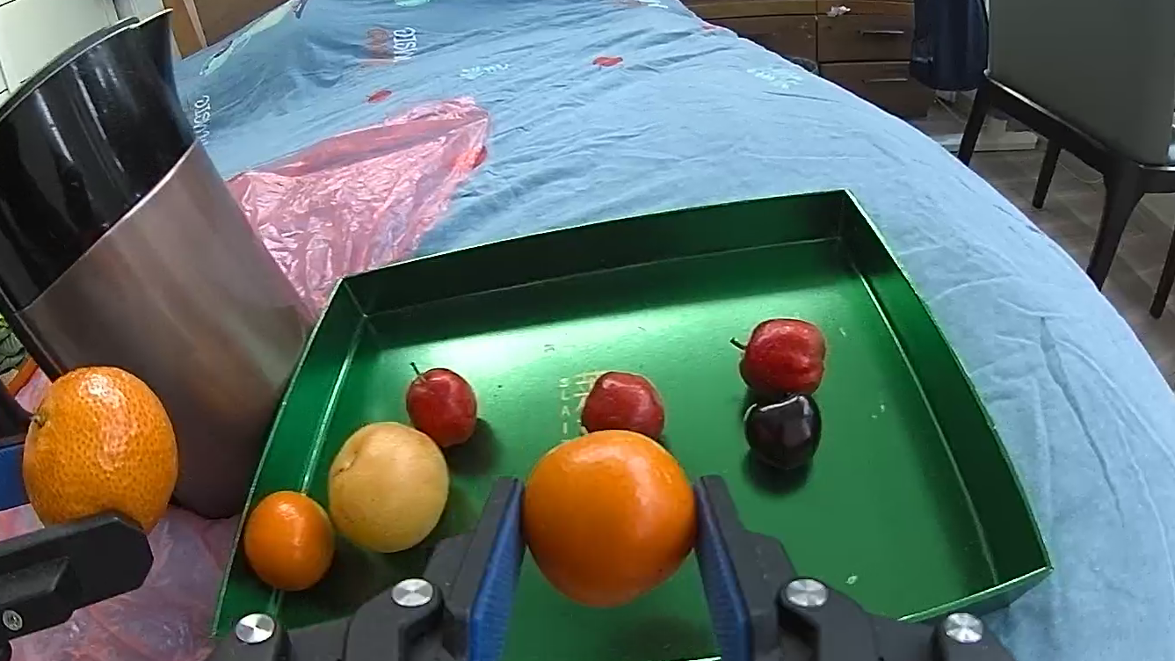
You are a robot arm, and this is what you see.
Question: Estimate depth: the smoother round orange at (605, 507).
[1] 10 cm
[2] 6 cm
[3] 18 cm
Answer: 1

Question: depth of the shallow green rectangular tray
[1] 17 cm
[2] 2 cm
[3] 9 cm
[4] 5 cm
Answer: 1

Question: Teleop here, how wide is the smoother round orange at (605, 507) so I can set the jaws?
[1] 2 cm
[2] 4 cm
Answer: 2

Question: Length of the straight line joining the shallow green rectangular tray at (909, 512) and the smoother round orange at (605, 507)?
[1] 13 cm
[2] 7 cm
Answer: 1

